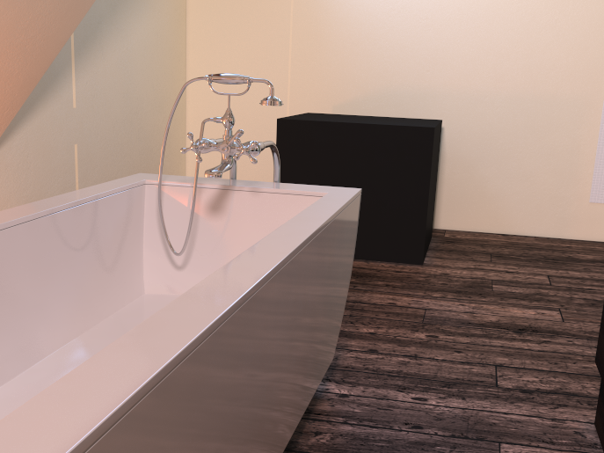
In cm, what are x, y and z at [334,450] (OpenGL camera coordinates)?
(9, -63, -218)

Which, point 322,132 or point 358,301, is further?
point 322,132

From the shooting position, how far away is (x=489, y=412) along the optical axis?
245 cm

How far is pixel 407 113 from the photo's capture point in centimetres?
528

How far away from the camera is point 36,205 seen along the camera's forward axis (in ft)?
6.86

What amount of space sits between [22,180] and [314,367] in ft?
6.85

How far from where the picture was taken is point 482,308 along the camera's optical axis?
3555mm

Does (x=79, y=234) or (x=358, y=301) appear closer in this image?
(x=79, y=234)

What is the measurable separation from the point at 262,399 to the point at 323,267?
0.57 meters

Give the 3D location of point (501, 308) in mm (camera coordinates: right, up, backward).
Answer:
(924, -379, -3566)

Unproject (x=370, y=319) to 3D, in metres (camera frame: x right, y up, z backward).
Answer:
(0.30, -0.40, -3.34)

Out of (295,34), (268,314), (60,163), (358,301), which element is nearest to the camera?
(268,314)

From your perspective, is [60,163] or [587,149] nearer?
[60,163]

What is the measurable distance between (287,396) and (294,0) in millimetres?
3962

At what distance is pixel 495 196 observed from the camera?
525 centimetres

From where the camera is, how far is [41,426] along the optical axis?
2.73ft

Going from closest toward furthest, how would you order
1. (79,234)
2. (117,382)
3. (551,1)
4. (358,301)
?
(117,382) → (79,234) → (358,301) → (551,1)

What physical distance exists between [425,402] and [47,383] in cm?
121

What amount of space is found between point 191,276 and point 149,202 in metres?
0.29

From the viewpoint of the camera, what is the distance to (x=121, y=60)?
458 cm

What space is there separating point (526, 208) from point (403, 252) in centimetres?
132

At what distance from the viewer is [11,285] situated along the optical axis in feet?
6.23

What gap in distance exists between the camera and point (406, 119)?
483 cm
